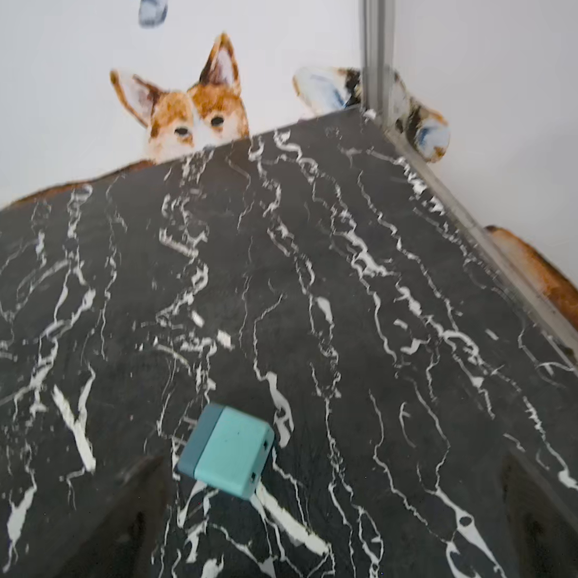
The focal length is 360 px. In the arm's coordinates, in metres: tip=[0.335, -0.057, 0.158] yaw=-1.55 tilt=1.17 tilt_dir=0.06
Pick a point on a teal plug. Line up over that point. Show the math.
Teal plug: pixel (226, 450)
Going straight down, the gripper lands at: (362, 538)
Gap right in the picture ≈ -0.083 m
Gap up in the picture ≈ 0.041 m
Picture right, in the arm's axes = (cos(yaw), sin(yaw)) = (cos(-1.55), sin(-1.55)) = (0.021, -1.000)
Picture up, in the arm's axes = (-sin(yaw), cos(yaw)) = (1.000, 0.021)
Move = gap right × picture right + gap up × picture up = -0.083 × (0.021, -1.000) + 0.041 × (1.000, 0.021) = (0.039, 0.084) m
Goal = tip + move = (0.335, -0.057) + (0.039, 0.084) = (0.374, 0.027) m
Length of the move = √(0.039² + 0.084²) = 0.093 m
Lined up already (within 0.02 m)? 0.093 ≥ 0.02, so no
